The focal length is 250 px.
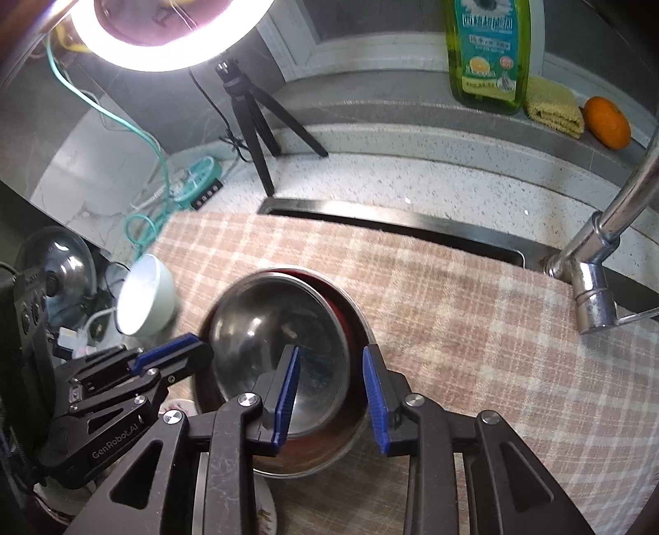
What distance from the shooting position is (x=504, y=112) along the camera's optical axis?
18.6 centimetres

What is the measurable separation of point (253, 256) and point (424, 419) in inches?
10.27

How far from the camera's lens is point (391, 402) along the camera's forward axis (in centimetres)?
8.0

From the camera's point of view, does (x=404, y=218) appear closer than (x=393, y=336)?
No

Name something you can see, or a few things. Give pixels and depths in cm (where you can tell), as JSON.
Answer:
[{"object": "red-lined outer bowl", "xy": [354, 317], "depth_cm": 14.3}, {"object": "ring light", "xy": [164, 54]}]

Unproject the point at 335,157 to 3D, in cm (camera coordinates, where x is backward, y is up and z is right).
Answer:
(-35.2, 19.5, 0.7)

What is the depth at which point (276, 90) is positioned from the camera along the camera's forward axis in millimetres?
348

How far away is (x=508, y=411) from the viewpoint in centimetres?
15.1

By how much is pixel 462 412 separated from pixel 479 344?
0.188 feet

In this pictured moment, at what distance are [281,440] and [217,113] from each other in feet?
1.589

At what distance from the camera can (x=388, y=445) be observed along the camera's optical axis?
6.5cm

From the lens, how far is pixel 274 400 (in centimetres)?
7.9

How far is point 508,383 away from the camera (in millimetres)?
160

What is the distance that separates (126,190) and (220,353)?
564 millimetres

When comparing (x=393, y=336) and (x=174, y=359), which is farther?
(x=393, y=336)

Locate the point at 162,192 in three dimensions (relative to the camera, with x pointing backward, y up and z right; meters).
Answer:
(-0.401, 0.186, -0.337)

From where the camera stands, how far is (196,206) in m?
0.414

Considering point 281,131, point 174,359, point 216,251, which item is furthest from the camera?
point 281,131
